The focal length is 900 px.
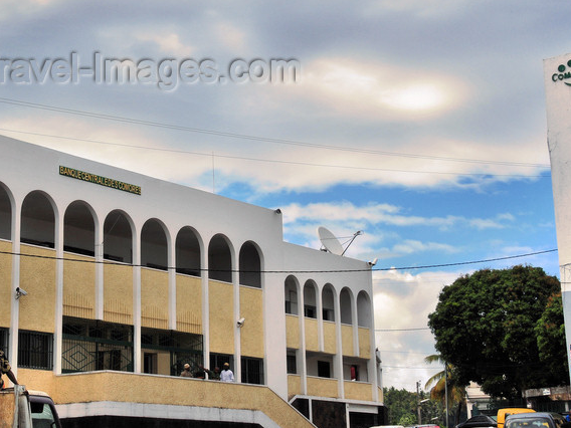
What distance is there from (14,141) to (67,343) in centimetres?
682

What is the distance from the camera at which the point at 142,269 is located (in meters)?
31.8

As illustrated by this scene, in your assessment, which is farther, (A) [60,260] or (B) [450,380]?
(B) [450,380]

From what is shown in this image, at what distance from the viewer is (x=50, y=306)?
28374 millimetres

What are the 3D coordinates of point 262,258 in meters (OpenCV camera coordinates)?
(-0.94, 1.87, 37.64)

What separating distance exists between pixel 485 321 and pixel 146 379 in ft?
96.0

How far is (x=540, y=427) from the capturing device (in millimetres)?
24581

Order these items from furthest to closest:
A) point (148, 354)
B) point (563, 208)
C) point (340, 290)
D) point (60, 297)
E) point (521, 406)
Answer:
point (521, 406)
point (340, 290)
point (148, 354)
point (60, 297)
point (563, 208)

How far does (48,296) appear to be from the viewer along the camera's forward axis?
93.1 feet

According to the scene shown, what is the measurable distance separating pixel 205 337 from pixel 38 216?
7654 millimetres

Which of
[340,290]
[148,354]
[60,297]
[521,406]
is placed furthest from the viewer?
[521,406]

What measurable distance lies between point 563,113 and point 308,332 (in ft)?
68.2

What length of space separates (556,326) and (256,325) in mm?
17862

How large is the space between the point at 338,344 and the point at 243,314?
7.04 metres

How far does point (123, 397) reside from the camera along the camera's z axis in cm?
2715

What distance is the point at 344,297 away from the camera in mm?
45303

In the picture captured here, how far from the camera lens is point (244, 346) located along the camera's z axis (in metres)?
36.0

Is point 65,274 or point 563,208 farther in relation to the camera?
point 65,274

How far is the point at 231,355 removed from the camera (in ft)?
117

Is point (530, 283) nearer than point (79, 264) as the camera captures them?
No

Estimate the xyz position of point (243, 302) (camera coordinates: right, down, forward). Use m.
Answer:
(-1.68, 3.58, 36.36)

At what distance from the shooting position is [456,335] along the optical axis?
5348cm

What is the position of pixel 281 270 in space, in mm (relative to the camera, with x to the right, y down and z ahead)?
(-152, 2421, 38501)
